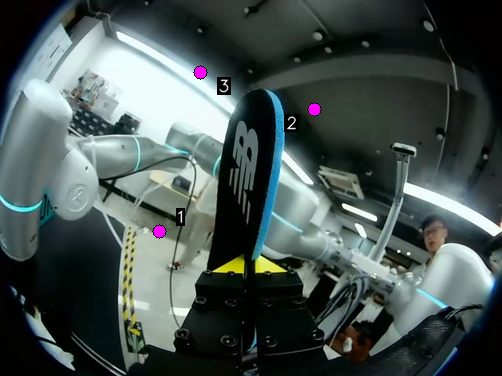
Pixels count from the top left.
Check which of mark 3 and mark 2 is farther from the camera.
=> mark 2
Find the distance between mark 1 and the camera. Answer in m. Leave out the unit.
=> 2.34
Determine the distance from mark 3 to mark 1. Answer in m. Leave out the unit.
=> 2.79
